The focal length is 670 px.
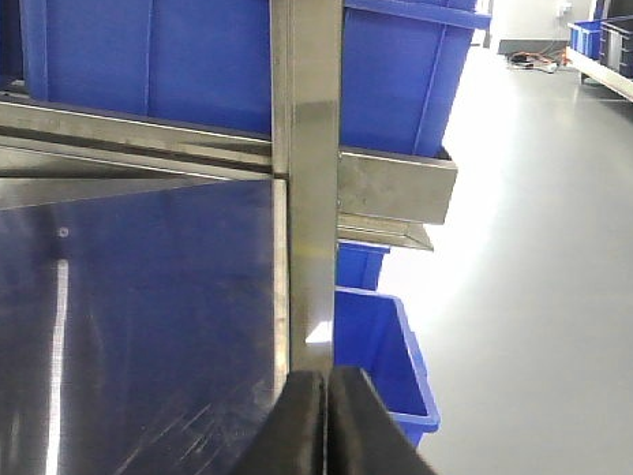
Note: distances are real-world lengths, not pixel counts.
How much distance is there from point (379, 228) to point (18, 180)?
1.247 ft

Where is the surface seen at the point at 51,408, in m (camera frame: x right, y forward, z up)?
(-0.135, 0.346, -0.088)

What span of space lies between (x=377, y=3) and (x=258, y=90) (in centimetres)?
14.9

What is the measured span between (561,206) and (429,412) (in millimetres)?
1855

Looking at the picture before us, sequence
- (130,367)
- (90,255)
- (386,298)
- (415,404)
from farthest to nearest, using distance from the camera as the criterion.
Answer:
1. (386,298)
2. (415,404)
3. (90,255)
4. (130,367)

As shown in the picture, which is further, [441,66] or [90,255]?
[441,66]

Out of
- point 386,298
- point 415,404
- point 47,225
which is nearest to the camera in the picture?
point 47,225

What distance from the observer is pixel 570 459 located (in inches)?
56.09

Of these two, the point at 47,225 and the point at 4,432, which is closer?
the point at 4,432

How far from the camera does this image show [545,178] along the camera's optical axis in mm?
2931

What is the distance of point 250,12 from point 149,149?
0.559ft

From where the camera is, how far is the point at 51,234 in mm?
532

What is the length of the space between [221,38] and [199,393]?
43.8 cm

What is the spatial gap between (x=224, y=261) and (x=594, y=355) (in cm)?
151.9

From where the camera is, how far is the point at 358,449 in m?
0.087

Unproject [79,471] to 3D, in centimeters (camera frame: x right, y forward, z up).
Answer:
(-10.8, 30.8, -10.7)

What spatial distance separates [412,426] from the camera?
0.991 metres

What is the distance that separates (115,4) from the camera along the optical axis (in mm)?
676

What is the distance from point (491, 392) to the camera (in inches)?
63.81

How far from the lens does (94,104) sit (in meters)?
0.720

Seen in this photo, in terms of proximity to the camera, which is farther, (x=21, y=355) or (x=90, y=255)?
(x=90, y=255)

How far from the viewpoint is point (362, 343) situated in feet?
4.292

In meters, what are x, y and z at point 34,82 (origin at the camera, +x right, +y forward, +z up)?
(-0.291, 0.709, 0.160)
